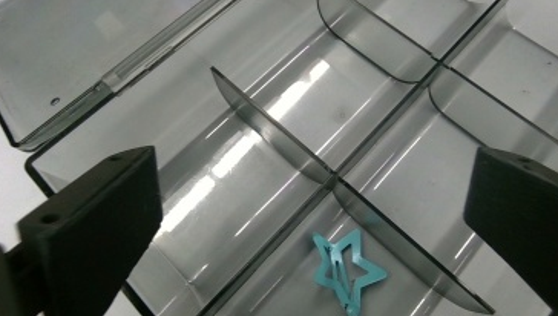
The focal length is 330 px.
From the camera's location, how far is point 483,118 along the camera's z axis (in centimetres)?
12.3

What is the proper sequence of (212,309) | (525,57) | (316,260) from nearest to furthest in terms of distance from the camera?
(212,309) < (316,260) < (525,57)

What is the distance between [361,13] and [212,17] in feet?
0.229

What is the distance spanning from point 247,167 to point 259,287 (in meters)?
0.046

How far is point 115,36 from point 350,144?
0.122 metres

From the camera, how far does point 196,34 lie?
6.17 inches

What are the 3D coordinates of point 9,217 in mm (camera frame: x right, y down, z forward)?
(-105, 23, 134)

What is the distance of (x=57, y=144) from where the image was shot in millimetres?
94

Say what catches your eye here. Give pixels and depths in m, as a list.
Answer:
- box [273,131]: 0.120 m
- small teal star-shaped hair clip [345,269]: 0.119 m

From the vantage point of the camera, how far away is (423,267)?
0.107m

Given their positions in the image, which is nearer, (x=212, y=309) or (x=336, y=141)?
(x=212, y=309)

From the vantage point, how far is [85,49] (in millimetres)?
159

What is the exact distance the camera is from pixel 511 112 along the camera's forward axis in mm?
111

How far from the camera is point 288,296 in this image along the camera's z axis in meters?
0.119

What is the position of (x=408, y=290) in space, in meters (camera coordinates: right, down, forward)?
(0.047, 0.048, 0.118)

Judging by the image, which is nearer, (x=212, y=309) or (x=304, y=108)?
(x=212, y=309)

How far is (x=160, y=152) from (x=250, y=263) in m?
0.063

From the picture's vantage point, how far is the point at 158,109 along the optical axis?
14.6cm
